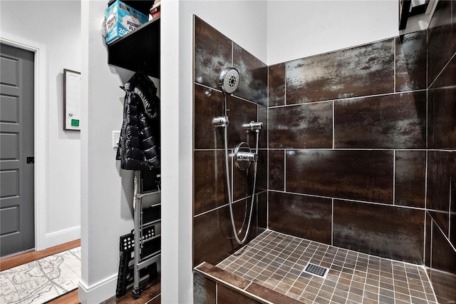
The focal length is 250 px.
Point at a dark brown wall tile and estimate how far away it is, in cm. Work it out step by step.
Location: (341, 174)
Edge pixels: (287, 170), (391, 177)
Span in pixels = √((391 - 287)² + (177 - 170)²) = 104 px
True span ≈ 62.6 cm
Distance = focal length × true span / span in pixels = 250 × 62.6 / 104 = 150.5 cm
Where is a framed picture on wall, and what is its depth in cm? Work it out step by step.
Location: (71, 100)
Edge pixels: (70, 70), (72, 130)
Span in pixels = √((72 - 70)² + (130 - 70)²) = 60 px
True span ≈ 56.8 cm
Distance = focal length × true span / span in pixels = 250 × 56.8 / 60 = 236.7 cm
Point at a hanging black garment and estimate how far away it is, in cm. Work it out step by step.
Location: (140, 125)
Edge pixels: (138, 169), (141, 73)
Span in pixels = √((141 - 138)² + (169 - 73)²) = 96 px
True span ≈ 58.2 cm
Distance = focal length × true span / span in pixels = 250 × 58.2 / 96 = 151.6 cm
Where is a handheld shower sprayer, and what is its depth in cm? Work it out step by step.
Location: (239, 150)
Edge pixels: (229, 68), (245, 240)
Span in pixels = √((245 - 229)² + (240 - 68)²) = 173 px
True span ≈ 94.8 cm
Distance = focal length × true span / span in pixels = 250 × 94.8 / 173 = 137.0 cm
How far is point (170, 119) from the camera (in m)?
1.139
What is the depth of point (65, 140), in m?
2.360
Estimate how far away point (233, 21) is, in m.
1.443
